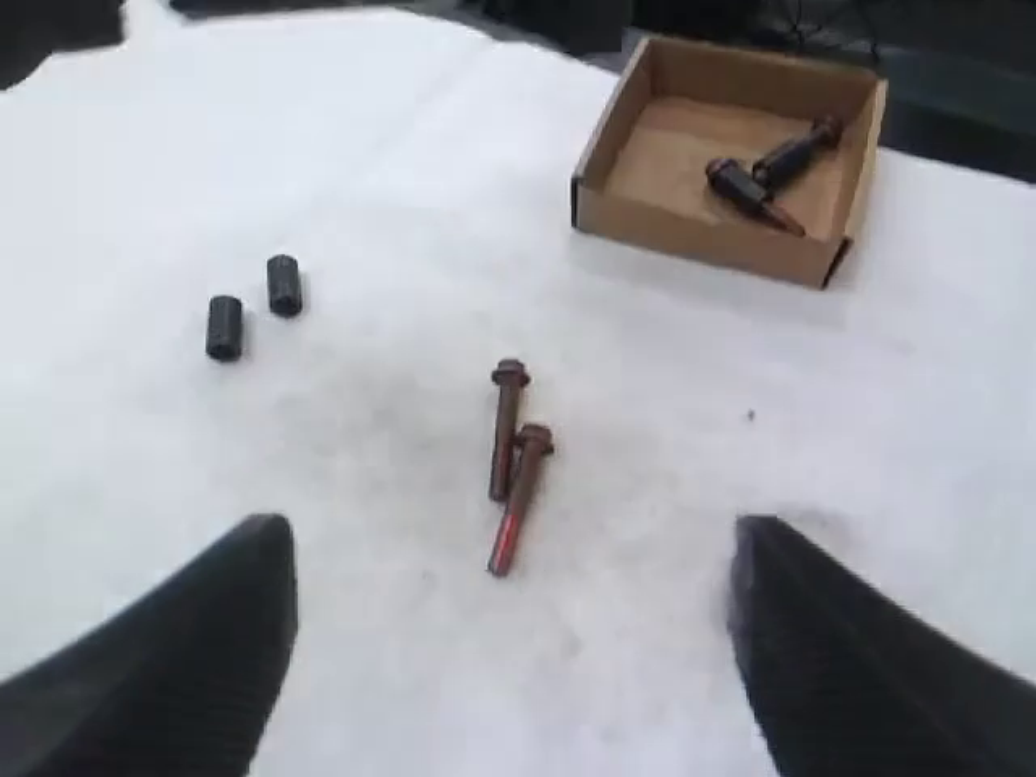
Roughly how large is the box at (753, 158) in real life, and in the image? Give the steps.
True size: about 15.7 cm
Opposite edges: (599, 122), (868, 185)
Apparent size = sqrt((868 - 599)^2 + (185 - 122)^2) = 276 px
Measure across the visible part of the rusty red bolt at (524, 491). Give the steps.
True size: about 7.1 cm
Opposite edges: (505, 575), (539, 427)
Apparent size = sqrt((539 - 505)^2 + (575 - 427)^2) = 152 px
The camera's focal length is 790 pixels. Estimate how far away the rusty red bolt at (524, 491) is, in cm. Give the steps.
Distance = focal length * true size / apparent size = 790 * 7.1 / 152 = 36.9 cm
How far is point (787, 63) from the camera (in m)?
0.514
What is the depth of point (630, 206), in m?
0.449
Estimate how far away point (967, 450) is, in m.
0.382
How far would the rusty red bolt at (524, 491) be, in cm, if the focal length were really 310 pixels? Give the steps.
Distance = focal length * true size / apparent size = 310 * 7.1 / 152 = 14.5 cm
